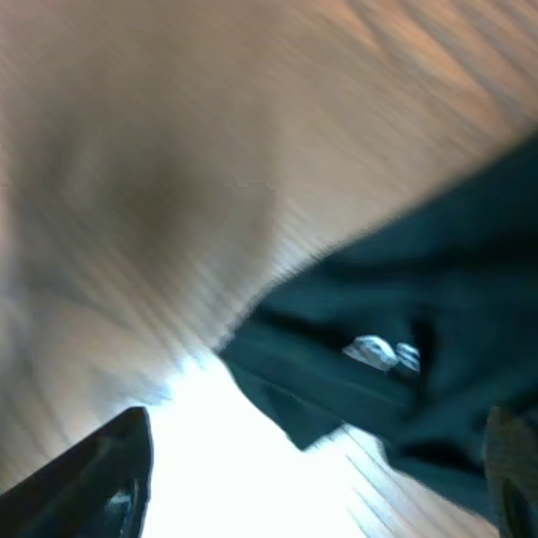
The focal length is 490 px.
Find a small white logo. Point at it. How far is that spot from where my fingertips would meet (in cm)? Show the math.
Where the fingertips would meet: pixel (314, 444), depth ≈ 9.5 cm
Small white logo: pixel (368, 350), depth ≈ 21.5 cm
Forward = object depth - fingertip depth = 21.5 - 9.5 = 12.0 cm
Right of the fingertips ≈ 2.4 cm
Down from the fingertips ≈ 0.2 cm
Straight-line distance = sqrt(forward^2 + right^2 + down^2) = sqrt(12.0^2 + 2.4^2 + 0.2^2) = 12.2 cm
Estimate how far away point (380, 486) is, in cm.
21.9
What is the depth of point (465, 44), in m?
0.214
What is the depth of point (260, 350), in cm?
22.8
